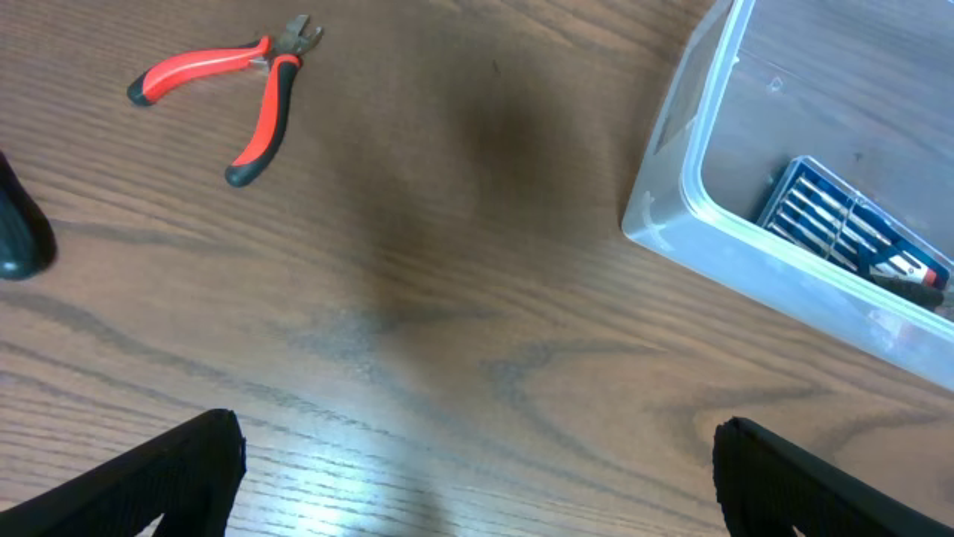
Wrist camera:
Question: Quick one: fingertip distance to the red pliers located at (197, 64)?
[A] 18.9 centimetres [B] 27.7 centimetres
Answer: [B] 27.7 centimetres

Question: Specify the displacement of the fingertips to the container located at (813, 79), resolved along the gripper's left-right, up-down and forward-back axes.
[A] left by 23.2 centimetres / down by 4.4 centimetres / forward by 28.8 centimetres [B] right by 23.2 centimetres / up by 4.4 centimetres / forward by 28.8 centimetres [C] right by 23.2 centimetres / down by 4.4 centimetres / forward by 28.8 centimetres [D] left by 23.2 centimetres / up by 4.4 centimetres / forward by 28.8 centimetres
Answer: [B] right by 23.2 centimetres / up by 4.4 centimetres / forward by 28.8 centimetres

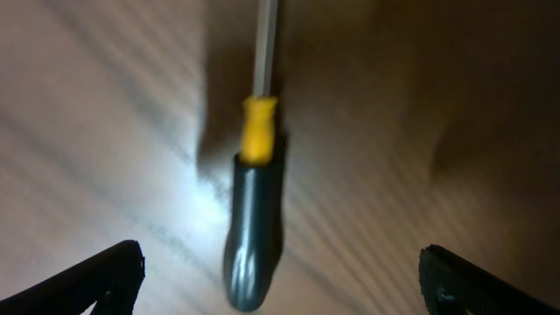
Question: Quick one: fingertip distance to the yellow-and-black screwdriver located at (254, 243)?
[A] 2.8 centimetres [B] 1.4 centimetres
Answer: [A] 2.8 centimetres

